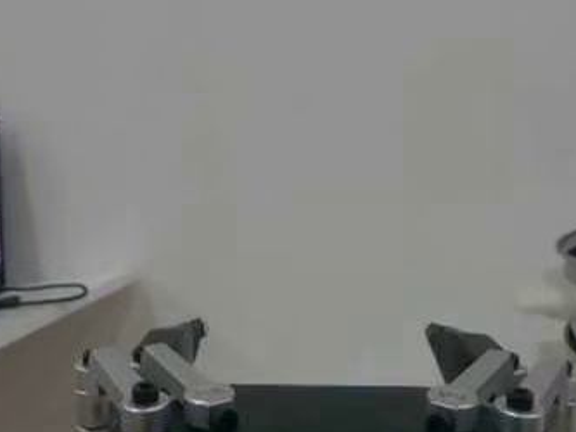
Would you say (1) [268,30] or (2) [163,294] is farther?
(2) [163,294]

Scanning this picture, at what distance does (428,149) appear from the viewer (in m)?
0.728

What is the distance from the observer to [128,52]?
0.814 m

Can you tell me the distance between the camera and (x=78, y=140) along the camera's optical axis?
84.1 cm

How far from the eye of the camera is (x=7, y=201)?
875mm

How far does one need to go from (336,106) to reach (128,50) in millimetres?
314

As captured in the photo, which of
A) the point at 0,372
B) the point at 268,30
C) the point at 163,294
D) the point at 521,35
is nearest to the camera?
the point at 521,35

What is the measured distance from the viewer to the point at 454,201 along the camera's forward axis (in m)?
0.725

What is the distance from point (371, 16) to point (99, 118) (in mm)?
414

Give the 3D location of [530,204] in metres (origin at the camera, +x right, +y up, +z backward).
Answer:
(0.302, 0.014, -0.704)

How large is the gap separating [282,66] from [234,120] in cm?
9.9

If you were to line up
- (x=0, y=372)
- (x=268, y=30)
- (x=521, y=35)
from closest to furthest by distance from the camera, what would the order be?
(x=521, y=35)
(x=268, y=30)
(x=0, y=372)

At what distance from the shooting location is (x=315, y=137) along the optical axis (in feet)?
2.496

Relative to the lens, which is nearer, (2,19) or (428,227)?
(428,227)

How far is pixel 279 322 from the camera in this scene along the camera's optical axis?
790mm

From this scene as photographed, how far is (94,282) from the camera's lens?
79.7cm

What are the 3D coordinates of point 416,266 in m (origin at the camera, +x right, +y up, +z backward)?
(0.167, -0.066, -0.743)

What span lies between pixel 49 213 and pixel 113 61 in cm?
24.8

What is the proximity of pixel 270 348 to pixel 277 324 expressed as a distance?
0.118 feet

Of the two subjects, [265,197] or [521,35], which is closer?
[521,35]

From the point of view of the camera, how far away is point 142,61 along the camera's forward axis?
2.657 feet

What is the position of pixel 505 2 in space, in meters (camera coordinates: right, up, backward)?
(0.272, 0.266, -0.692)

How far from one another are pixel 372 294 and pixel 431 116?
0.803ft
